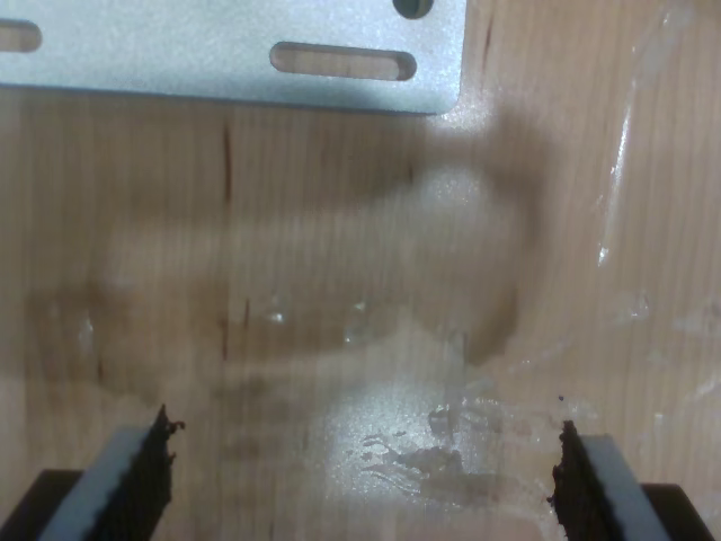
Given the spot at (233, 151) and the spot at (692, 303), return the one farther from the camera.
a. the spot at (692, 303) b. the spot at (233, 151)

a

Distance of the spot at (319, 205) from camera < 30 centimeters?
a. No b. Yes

b

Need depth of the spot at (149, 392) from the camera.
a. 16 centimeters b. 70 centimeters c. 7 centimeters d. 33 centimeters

a

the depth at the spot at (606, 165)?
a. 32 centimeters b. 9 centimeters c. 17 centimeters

c

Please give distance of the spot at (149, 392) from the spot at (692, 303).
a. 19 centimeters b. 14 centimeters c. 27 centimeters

b

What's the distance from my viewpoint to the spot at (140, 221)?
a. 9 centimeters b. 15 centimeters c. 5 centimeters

b

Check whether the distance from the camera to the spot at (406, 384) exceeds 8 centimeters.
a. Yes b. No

a

